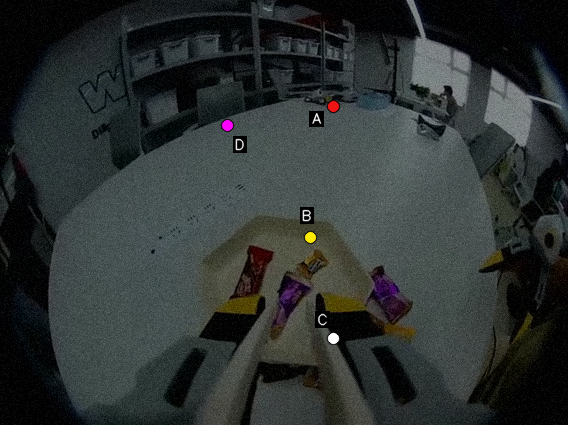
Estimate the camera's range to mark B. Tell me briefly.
Somewhere near 281 mm.
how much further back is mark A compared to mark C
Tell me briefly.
Mark A is farther by 914 mm.
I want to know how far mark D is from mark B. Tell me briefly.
Close to 715 mm.
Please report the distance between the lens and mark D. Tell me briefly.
Maybe 756 mm.
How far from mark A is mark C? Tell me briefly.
Somewhere around 1173 mm.
